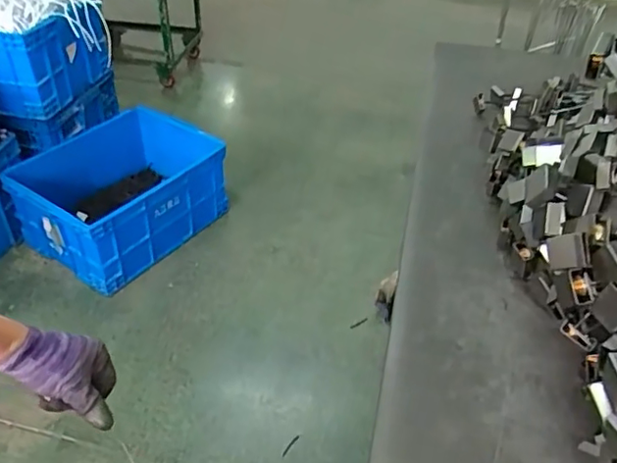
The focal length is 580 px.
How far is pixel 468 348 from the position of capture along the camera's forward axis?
588 mm

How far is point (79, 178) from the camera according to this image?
1870 millimetres

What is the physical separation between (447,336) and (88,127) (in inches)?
63.32

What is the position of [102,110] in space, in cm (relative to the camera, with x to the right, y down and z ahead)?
(-68.8, -40.4, 192.6)

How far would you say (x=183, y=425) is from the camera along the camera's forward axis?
132.9cm

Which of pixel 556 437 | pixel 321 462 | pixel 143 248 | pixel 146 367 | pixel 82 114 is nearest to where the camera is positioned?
pixel 556 437

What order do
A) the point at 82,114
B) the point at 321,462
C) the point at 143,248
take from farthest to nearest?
the point at 82,114
the point at 143,248
the point at 321,462

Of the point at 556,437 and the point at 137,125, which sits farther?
the point at 137,125

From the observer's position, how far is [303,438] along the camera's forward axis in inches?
51.66

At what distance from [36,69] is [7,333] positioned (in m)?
1.323

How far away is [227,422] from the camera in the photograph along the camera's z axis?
1.341 metres

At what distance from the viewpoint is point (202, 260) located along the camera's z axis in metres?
1.755

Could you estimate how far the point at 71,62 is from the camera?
1.698 metres

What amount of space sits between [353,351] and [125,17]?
177.8 centimetres

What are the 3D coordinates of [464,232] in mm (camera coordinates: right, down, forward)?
(198, 2, 735)

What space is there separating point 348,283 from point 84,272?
75.0 cm

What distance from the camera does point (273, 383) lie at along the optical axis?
1.428 metres

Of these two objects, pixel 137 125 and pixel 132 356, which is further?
pixel 137 125

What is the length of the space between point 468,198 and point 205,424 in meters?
0.864

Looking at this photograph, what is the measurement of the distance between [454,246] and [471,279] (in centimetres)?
6.0

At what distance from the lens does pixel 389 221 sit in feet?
6.189

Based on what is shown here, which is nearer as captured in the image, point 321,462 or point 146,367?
point 321,462

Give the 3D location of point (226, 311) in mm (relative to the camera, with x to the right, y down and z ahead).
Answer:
(-226, 220, 1587)
